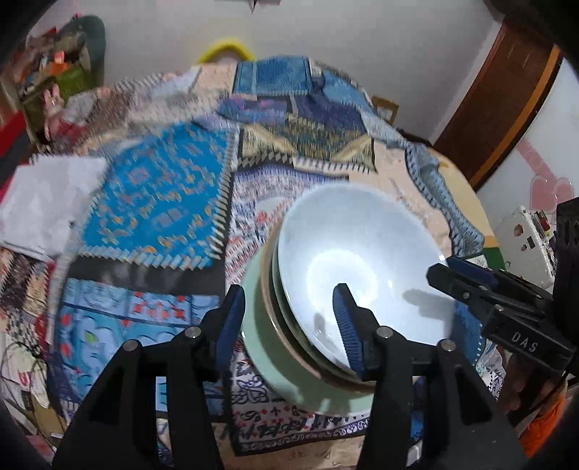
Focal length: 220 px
Prompt: Where in the image can you see the pale green plate?
Response: x=264, y=347

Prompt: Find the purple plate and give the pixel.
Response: This photo doesn't show any purple plate.

Prompt: The patchwork cloth @ x=156, y=203 is how far from the camera? (Unit: m) Tell me briefly.
Response: It's roughly 0.228 metres from the lens.

